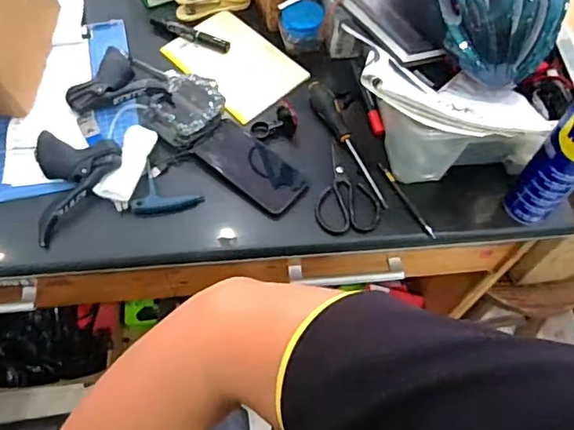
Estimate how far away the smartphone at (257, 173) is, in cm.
77.5
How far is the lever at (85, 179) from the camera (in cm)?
73.7
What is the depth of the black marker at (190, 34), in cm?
89.7
